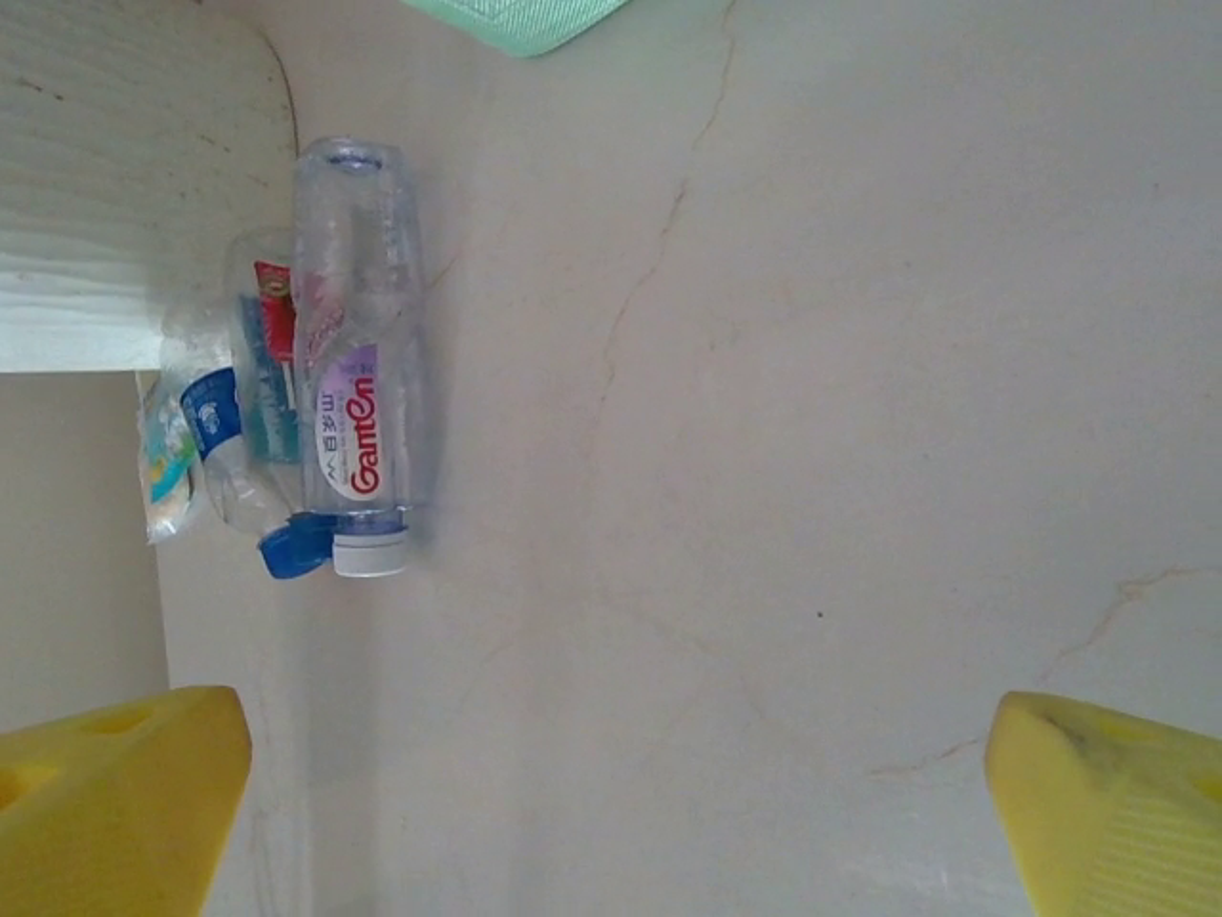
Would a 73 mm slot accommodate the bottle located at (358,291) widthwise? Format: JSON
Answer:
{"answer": true}
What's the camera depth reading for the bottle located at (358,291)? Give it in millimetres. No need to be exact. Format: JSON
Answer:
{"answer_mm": 307}
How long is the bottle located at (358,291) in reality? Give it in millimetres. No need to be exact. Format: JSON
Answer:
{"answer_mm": 184}
